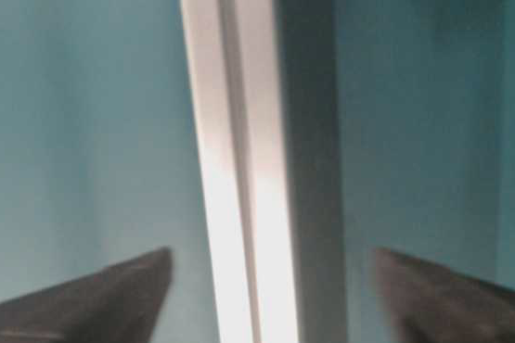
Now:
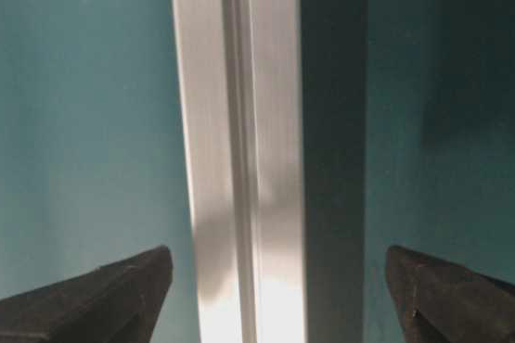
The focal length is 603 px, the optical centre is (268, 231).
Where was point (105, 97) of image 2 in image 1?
[133, 85]
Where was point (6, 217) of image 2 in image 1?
[54, 185]
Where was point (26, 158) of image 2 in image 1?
[71, 135]
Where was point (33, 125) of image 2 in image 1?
[76, 109]
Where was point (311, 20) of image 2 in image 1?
[293, 18]
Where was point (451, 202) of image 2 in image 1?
[412, 160]
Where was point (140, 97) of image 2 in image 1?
[161, 84]
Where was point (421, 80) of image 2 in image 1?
[382, 62]
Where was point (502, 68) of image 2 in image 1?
[445, 50]
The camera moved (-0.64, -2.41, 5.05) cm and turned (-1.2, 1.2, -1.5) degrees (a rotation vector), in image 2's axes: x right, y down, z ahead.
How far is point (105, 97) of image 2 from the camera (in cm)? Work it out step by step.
Match in image 1: (133, 85)
Lens distortion: small
Without the rotation = (133, 85) rotated by (1.2, -1.2, 1.5) degrees = (123, 67)
Disparity in y = 67 - 97 = -30 px
Pixels from centre = 67 - 231 = -164 px
Depth = (focal length * move down - pixels from centre * move ahead) / disparity = (603 * (-2.41) - (-164) * 5.05) / (-30) = (-1453.23 - (-828.2)) / (-30) = -625.03 / (-30) = 20.8 cm
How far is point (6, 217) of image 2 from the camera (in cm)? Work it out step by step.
Match in image 1: (54, 185)
Lens distortion: small
Without the rotation = (54, 185) rotated by (1.2, -1.2, 1.5) degrees = (41, 166)
Disparity in y = 166 - 217 = -51 px
Pixels from centre = 166 - 231 = -65 px
Depth = (focal length * move down - pixels from centre * move ahead) / disparity = (603 * (-2.41) - (-65) * 5.05) / (-51) = (-1453.23 - (-328.25)) / (-51) = -1124.98 / (-51) = 22.1 cm
